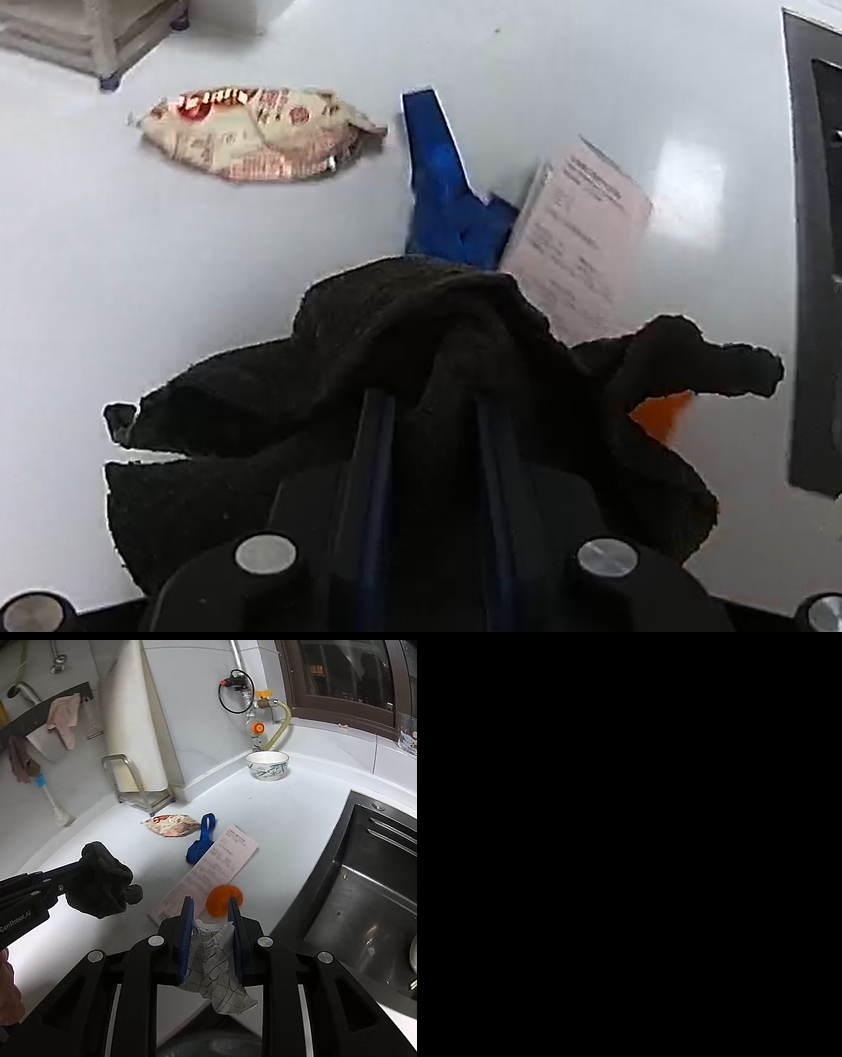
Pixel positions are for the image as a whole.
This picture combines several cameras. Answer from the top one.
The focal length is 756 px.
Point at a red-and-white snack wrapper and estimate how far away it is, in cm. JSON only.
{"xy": [258, 132], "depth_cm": 33.8}
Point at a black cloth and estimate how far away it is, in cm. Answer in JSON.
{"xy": [436, 358], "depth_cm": 12.3}
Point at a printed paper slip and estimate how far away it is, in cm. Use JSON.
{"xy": [578, 247], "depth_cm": 30.7}
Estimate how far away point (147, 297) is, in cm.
28.9
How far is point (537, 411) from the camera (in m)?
0.13
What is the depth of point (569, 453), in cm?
13.6
